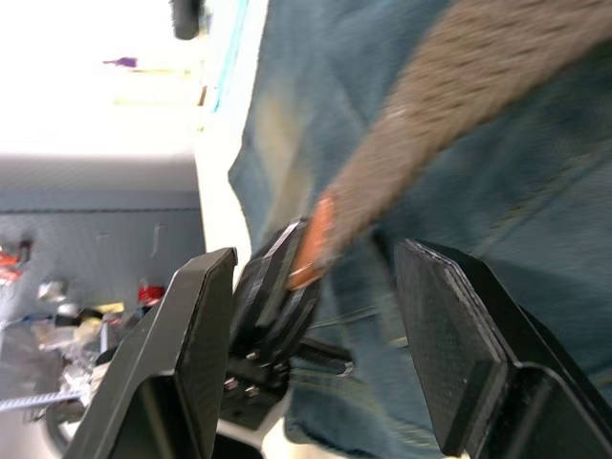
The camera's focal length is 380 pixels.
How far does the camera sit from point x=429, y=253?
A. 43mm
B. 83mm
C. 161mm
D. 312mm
B
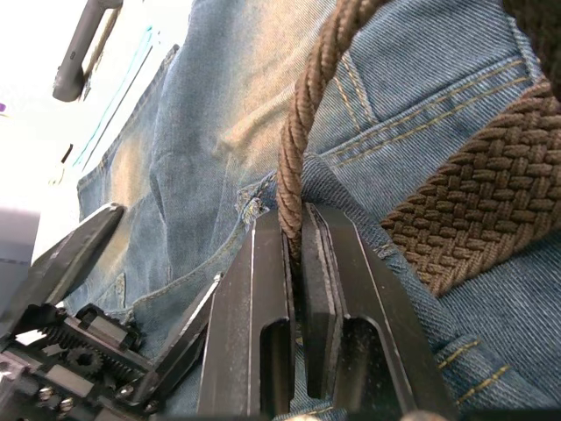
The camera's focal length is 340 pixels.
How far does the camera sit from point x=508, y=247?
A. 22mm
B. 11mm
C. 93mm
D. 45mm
C
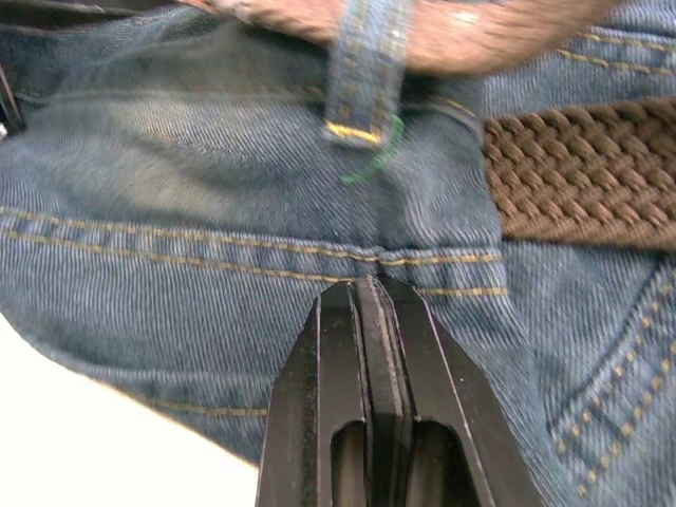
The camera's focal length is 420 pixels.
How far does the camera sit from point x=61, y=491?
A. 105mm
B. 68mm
A
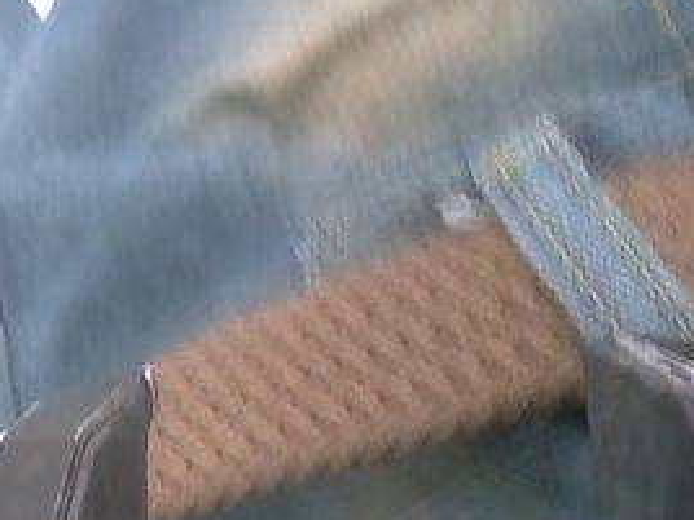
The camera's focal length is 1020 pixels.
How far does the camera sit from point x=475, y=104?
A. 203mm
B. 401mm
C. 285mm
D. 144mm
A
